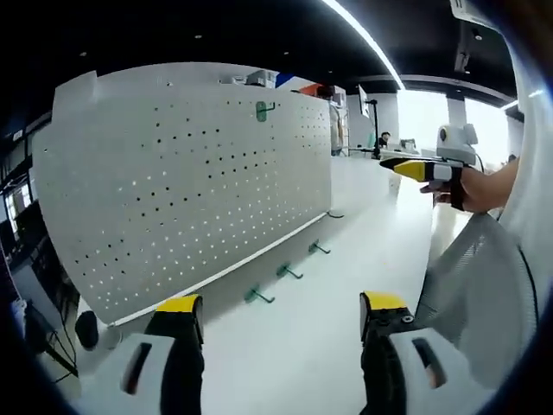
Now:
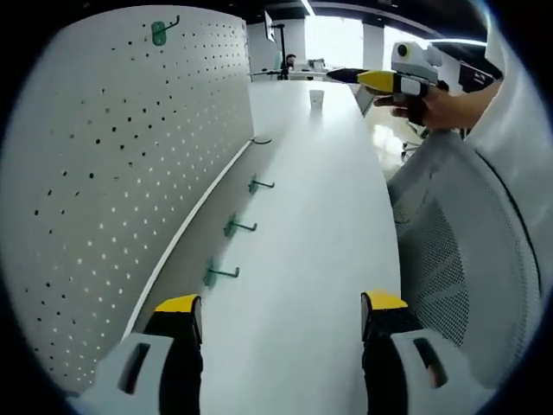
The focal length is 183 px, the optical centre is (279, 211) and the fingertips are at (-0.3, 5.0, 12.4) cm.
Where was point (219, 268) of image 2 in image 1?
[260, 292]
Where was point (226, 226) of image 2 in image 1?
[279, 268]
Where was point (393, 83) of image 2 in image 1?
[425, 171]
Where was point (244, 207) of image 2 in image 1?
[299, 260]
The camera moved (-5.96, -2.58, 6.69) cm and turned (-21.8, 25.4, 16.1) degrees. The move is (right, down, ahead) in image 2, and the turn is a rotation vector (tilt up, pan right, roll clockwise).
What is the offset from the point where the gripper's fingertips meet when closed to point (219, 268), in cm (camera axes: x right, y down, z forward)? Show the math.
In image 1: (260, 292)
Lens distortion: too large to triangulate
Estimated depth ≈ 23.9 cm
Right of the camera ≈ -8.5 cm
Down from the camera ≈ 8.0 cm
From the fingertips = (right, down, depth) − fingertips = (-8.5, 8.0, 23.9) − (-0.3, 5.0, 12.4) = (-8.2, 3.0, 11.5) cm
Is that point where the fingertips would close? no
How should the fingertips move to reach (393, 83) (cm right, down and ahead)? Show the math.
In image 1: (425, 171)
Lens distortion: too large to triangulate
Estimated depth ≈ 15.2 cm
Right of the camera ≈ 14.2 cm
Down from the camera ≈ -15.9 cm
From the fingertips = (right, down, depth) − fingertips = (14.2, -15.9, 15.2) − (-0.3, 5.0, 12.4) = (14.5, -20.9, 2.8) cm
Is that point where the fingertips would close? no
